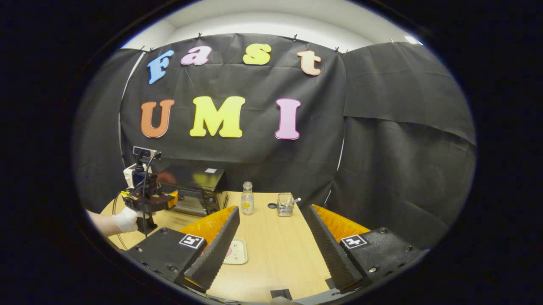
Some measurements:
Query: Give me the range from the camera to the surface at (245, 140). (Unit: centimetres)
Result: About 85.9cm.
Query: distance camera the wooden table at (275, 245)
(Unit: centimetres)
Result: About 40.9cm.
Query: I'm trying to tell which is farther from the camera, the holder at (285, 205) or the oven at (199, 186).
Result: The holder.
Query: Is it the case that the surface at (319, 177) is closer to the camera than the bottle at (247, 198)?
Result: No.
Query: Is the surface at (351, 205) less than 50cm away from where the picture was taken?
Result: No.
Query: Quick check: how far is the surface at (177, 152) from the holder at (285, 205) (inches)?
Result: About 30.9in.
